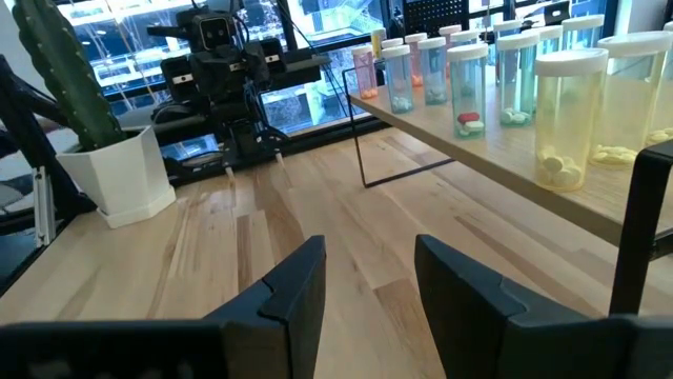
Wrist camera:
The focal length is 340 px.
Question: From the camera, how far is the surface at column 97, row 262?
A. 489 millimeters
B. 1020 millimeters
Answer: A.

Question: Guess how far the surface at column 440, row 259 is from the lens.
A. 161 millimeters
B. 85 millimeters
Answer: B.

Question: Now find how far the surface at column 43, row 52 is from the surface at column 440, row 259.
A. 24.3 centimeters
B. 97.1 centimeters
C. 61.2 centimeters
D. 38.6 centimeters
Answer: C.

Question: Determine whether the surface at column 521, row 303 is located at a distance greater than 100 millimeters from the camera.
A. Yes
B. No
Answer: B.

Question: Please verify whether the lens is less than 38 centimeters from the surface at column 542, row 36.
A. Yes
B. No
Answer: A.

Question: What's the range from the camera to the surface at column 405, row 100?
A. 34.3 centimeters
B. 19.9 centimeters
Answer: A.

